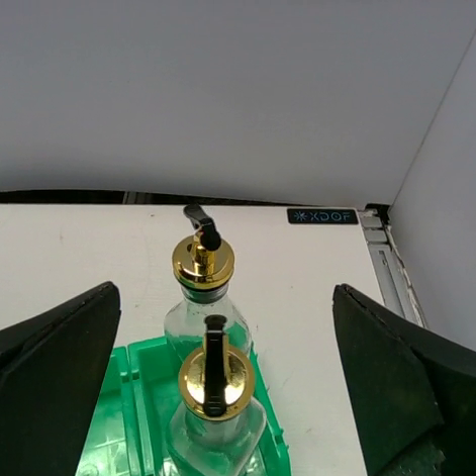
Left or right: where is the green tray at (115, 424) relative to the jaws?
left

Is the green tray at (115, 424) still farther away than 0.02 m along the line the tool tip is pointing?
yes

